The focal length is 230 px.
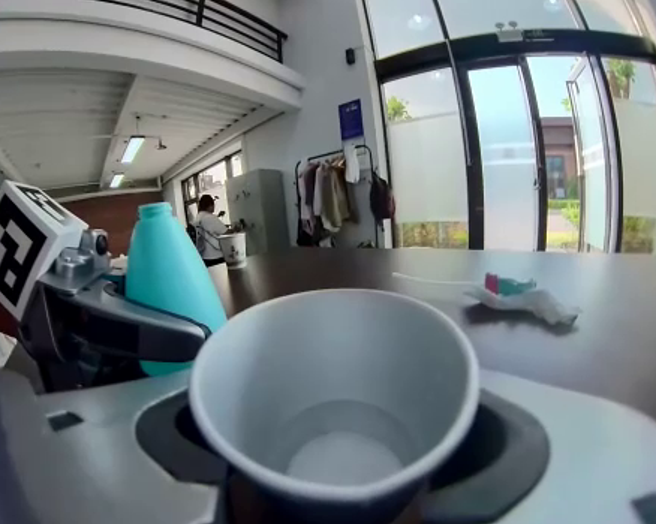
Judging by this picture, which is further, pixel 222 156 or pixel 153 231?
pixel 222 156

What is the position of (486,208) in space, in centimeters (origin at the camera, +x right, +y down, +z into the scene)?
(169.5, -55.6, 207.7)

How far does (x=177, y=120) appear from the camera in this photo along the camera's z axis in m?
2.843

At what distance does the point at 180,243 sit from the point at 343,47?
3.282 meters

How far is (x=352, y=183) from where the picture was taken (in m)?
2.489

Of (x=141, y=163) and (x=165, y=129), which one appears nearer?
(x=165, y=129)

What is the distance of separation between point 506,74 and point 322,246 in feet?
9.268

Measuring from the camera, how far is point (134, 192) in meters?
4.989

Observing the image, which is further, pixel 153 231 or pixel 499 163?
pixel 499 163

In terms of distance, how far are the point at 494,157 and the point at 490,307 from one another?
2.527m

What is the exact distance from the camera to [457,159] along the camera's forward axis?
2.105 m

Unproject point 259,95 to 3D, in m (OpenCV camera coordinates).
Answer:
(-0.824, -1.984, 2.237)

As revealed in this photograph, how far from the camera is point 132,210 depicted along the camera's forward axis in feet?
16.515

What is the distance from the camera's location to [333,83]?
7.619 ft

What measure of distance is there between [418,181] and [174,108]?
353.0 cm

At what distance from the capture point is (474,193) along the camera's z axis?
208.0cm

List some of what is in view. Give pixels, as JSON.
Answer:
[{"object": "white paper cup", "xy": [336, 393]}]

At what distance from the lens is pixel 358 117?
89.81 inches
